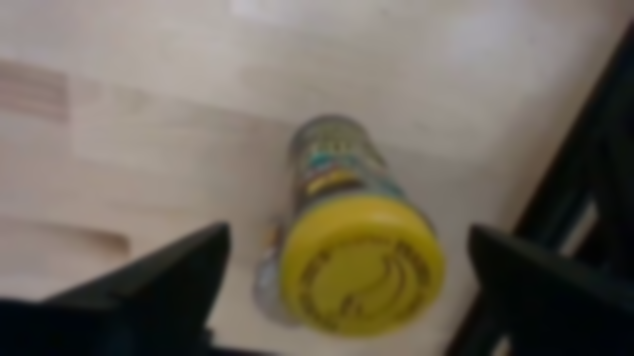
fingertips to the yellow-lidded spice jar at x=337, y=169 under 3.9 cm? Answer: yes
